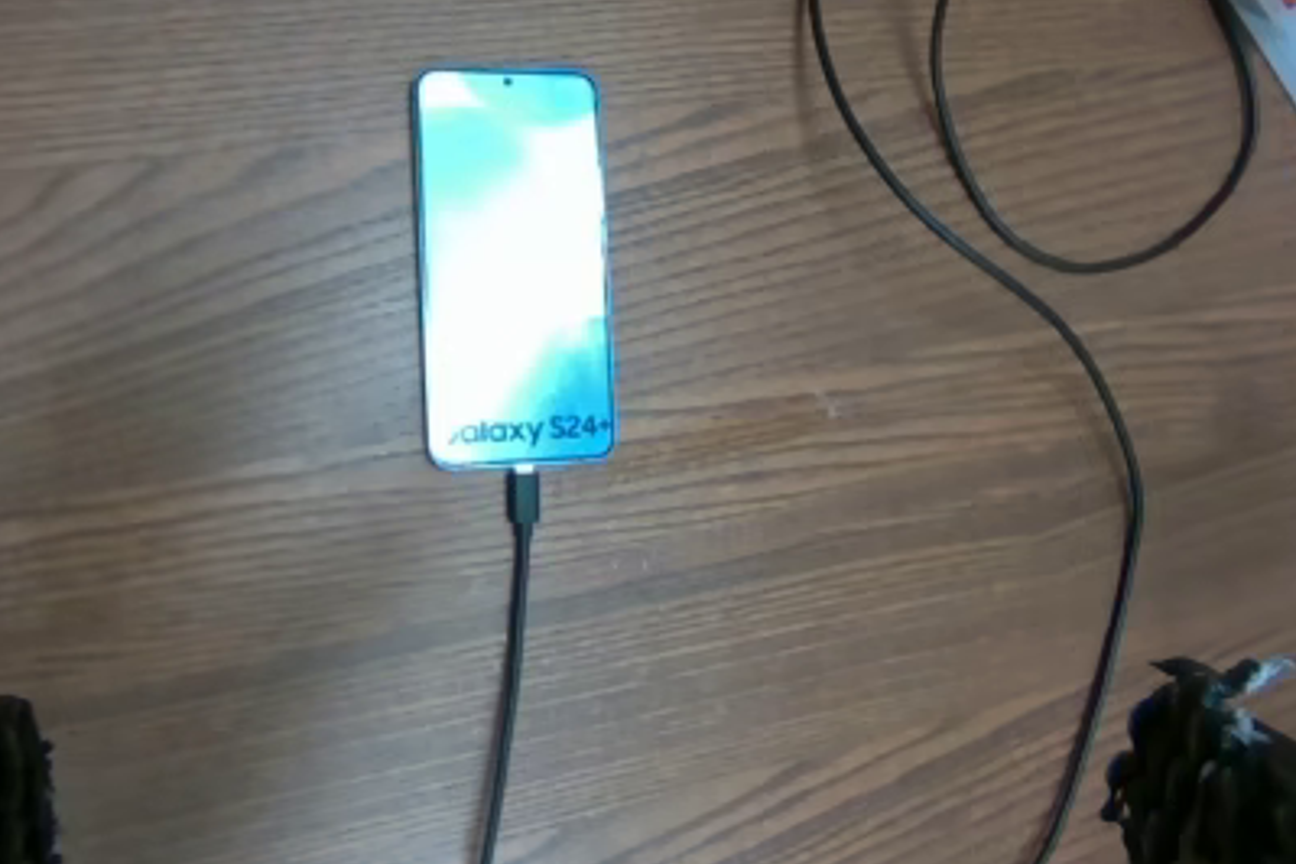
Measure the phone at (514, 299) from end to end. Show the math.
True size ≈ 15.6 cm
Edge pixels: (504, 73), (522, 462)
Apparent size = √((522 - 504)² + (462 - 73)²) = 389 px
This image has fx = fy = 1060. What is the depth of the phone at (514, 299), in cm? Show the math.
Depth = focal length × true size / apparent size = 1060 × 15.6 / 389 = 42.5 cm
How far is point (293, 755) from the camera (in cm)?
39.9
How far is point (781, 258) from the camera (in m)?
0.459
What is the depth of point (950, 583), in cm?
47.2
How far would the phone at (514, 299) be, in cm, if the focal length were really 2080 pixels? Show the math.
Depth = focal length × true size / apparent size = 2080 × 15.6 / 389 = 83.4 cm
